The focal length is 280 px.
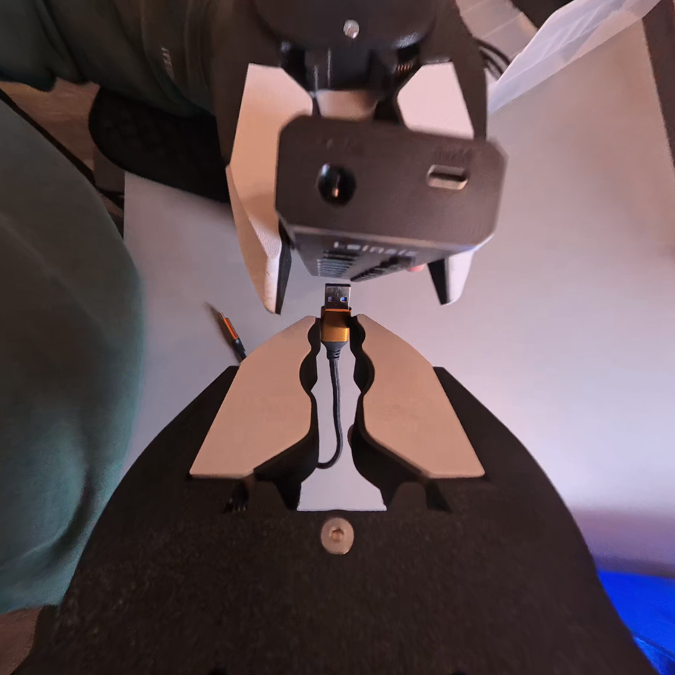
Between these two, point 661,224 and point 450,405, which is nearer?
point 450,405

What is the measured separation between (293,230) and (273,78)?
8.6cm

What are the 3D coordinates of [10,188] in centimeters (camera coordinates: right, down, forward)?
(-18.9, -8.6, 16.4)

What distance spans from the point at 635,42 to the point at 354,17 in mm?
446

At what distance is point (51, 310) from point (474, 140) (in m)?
0.237

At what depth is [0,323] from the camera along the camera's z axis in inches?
6.02

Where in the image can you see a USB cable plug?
(335, 328)

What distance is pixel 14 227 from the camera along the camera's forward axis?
162 millimetres

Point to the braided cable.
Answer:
(336, 402)

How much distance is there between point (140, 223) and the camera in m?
0.256

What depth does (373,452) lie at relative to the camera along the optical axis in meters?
0.069

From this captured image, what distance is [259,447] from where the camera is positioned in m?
0.069

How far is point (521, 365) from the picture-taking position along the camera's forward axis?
0.867 feet

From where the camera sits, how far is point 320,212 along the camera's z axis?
62 mm

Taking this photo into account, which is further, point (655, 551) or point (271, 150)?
point (655, 551)

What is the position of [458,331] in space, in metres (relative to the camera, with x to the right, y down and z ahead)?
(0.113, -0.006, 0.264)

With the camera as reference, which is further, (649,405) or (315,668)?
(649,405)

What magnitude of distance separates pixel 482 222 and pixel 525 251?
27.1 centimetres

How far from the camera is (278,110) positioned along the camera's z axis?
10.5cm
